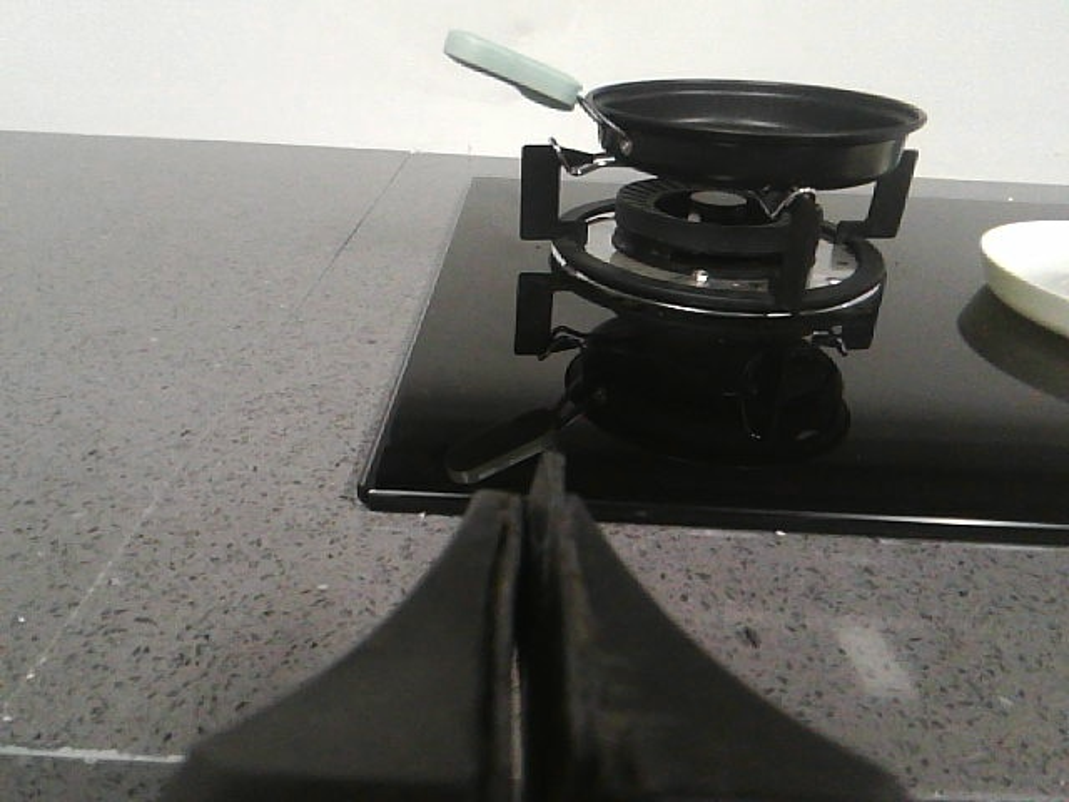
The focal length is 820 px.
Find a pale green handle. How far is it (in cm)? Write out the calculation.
Location: (537, 79)
Opposite edges: (447, 35), (577, 100)
Size in the image = sqrt((577 - 447)^2 + (100 - 35)^2) = 145 px
Real size ≈ 6.3 cm
Distance from the camera = focal length * real size / size in the image = 820 * 6.3 / 145 = 35.6 cm
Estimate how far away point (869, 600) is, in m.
0.222
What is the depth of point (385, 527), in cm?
24.0
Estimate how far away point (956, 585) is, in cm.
23.0
